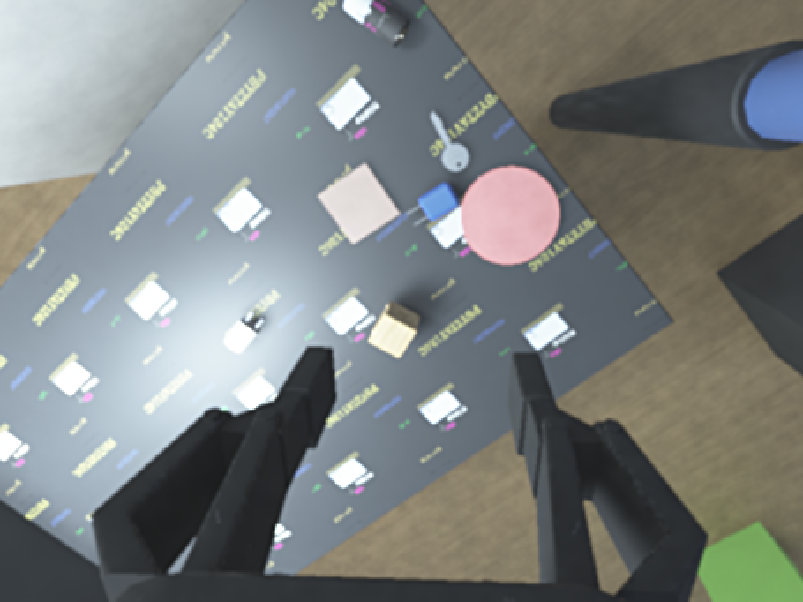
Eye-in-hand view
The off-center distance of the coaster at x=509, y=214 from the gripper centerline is 6.4 centimeters to the right.
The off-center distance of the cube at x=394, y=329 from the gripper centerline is 4.9 centimeters to the left.
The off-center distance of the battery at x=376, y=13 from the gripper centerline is 5.4 centimeters to the left.
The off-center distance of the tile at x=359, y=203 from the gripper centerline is 8.4 centimeters to the left.
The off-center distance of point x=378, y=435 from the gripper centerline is 8.0 centimeters to the left.
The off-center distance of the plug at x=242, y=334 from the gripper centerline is 21.7 centimeters to the left.
